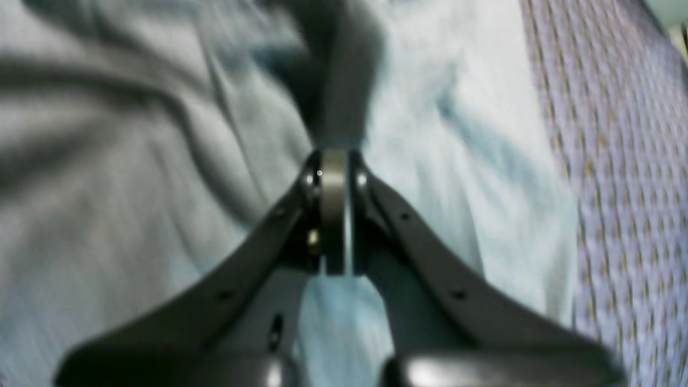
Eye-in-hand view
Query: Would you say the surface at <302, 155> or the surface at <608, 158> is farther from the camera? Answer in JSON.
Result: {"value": "surface at <608, 158>"}
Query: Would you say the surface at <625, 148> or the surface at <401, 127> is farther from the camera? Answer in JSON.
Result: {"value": "surface at <625, 148>"}
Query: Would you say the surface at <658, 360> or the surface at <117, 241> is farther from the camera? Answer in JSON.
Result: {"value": "surface at <658, 360>"}
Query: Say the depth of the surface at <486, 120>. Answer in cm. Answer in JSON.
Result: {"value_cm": 20.0}
